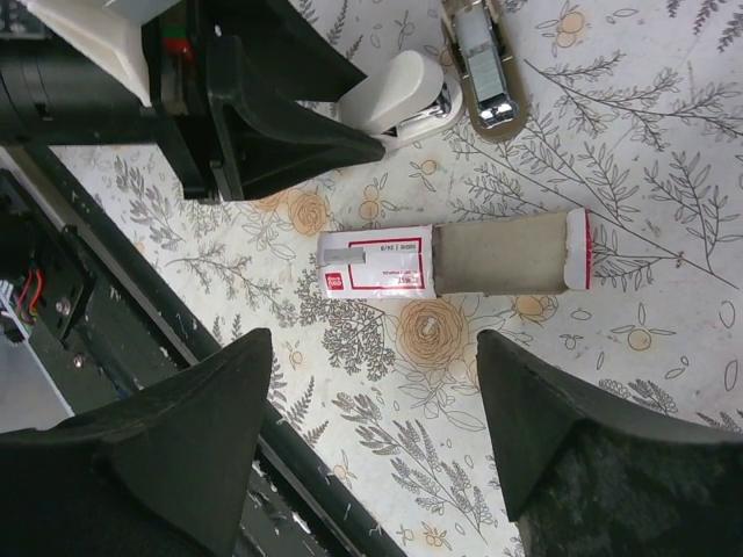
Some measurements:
Input: What direction, left or right, puts the gripper in line with the stapler near (478, 45)?
Output: right
Input: Along the approach direction, how far must the gripper still advance to reach the stapler near (478, 45)? Give it in millimetres. Digits only.
Output: 142
